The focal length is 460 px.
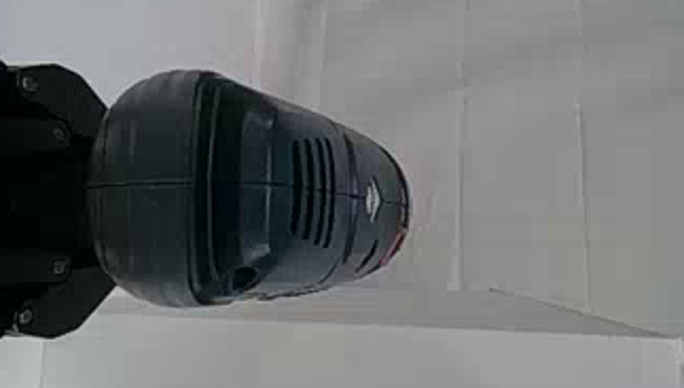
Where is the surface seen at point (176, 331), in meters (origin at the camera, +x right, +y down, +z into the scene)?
(-0.108, 0.090, 0.291)

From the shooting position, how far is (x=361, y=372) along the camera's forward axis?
0.28 metres

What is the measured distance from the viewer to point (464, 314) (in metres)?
0.35

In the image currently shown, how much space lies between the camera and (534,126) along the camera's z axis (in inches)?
35.30

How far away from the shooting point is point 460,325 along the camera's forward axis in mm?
301

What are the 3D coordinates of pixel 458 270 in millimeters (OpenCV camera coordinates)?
(216, 142, 862)

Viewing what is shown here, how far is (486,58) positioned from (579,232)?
0.38 m

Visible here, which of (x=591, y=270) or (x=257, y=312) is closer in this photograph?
(x=257, y=312)

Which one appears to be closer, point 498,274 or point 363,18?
point 498,274

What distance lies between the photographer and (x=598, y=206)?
0.87m

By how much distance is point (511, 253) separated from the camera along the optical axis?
0.86 metres

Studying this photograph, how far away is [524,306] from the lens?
16.35 inches

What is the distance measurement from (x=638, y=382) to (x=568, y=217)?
0.65 m

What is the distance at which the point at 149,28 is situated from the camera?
452 mm

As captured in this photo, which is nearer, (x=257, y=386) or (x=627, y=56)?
(x=257, y=386)

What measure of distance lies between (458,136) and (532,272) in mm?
288

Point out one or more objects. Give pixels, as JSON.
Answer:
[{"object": "drill", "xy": [293, 187]}]

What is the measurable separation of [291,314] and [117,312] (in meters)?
0.12
